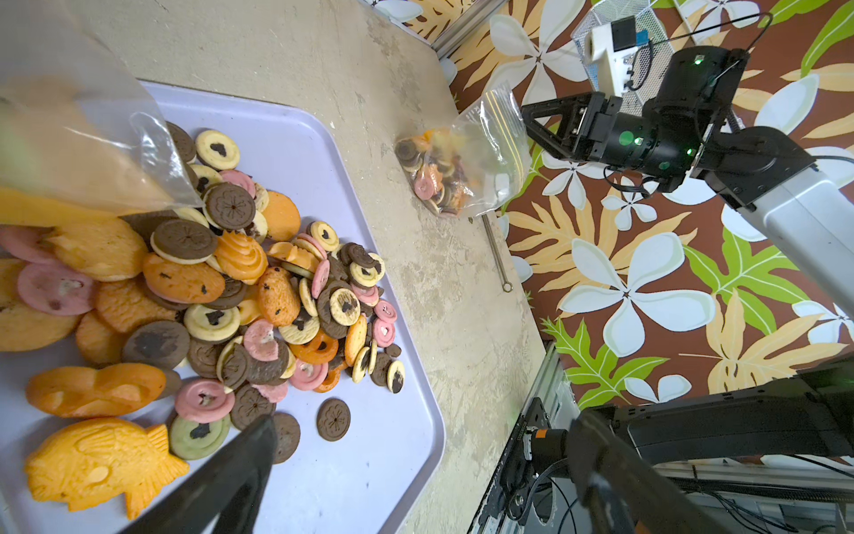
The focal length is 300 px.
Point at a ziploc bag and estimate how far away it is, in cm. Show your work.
Pixel: (467, 163)
Opposite edges: (452, 123), (498, 206)
Size in the image = sqrt((498 - 452)^2 + (206 - 123)^2) = 95 px
Physical size: about 13.4 cm
Distance = focal length * physical size / size in the image = 300 * 13.4 / 95 = 42.3 cm
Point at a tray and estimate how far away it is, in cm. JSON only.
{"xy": [351, 484], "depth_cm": 25.2}
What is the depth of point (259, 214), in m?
0.240
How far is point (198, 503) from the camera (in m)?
0.063
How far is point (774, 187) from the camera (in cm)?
29.4
